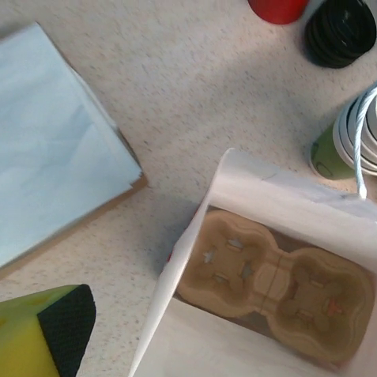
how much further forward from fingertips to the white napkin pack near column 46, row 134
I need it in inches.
approx. 9.2 in

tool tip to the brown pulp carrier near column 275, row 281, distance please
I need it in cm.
approx. 25.6 cm

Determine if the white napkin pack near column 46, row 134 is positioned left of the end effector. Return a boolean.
true

